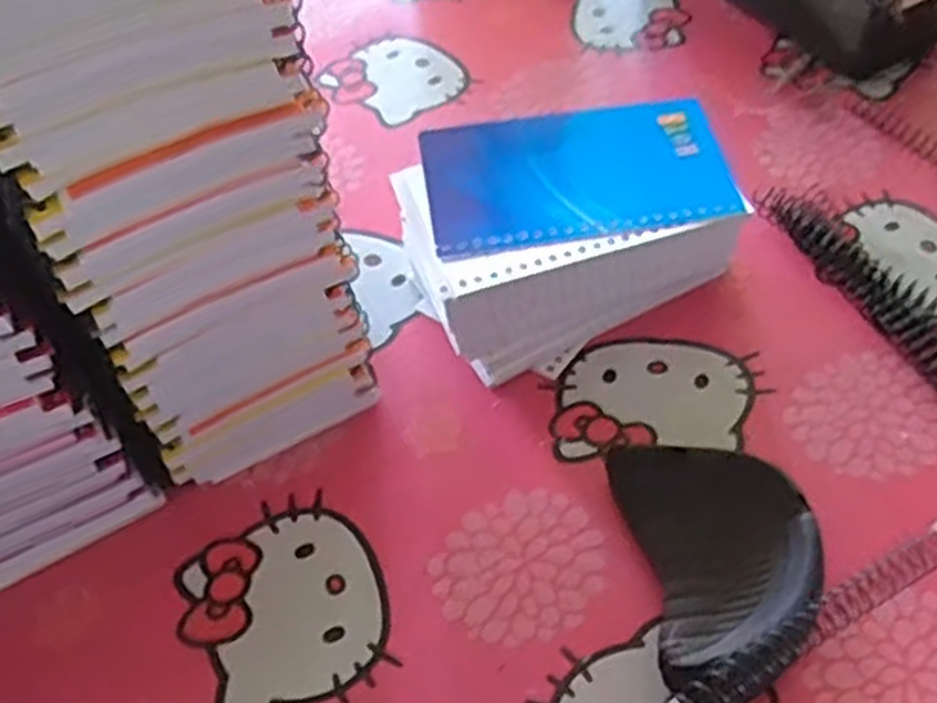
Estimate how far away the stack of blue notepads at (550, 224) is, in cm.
42.7
